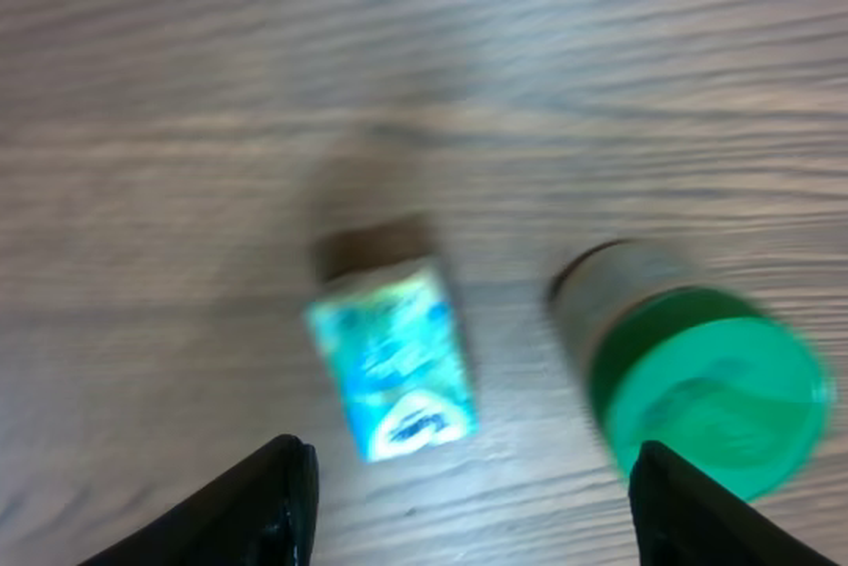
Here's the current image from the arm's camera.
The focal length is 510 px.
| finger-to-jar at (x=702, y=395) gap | 3.2 inches |
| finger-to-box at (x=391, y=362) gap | 4.0 inches |
